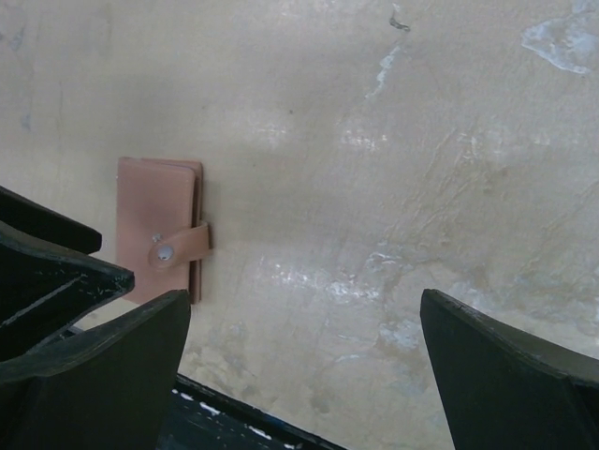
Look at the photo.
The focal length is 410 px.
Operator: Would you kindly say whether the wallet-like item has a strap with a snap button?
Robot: Yes, it does.
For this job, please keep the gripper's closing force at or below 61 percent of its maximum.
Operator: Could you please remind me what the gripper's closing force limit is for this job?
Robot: 61 percent of its maximum.
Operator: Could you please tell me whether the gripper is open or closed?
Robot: It is open.
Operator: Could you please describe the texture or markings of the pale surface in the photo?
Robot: Worn, with scuffs and patchy marks.
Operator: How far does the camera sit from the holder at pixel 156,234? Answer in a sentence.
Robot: Measured from the camera, the holder at pixel 156,234 is 284mm away.
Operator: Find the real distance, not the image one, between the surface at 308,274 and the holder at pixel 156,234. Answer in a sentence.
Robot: The 3D distance between the surface at 308,274 and the holder at pixel 156,234 comes to 111mm.
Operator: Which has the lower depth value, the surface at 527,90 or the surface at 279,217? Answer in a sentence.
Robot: Of the surface at 527,90 and the surface at 279,217, the shallower in depth is the surface at 527,90.
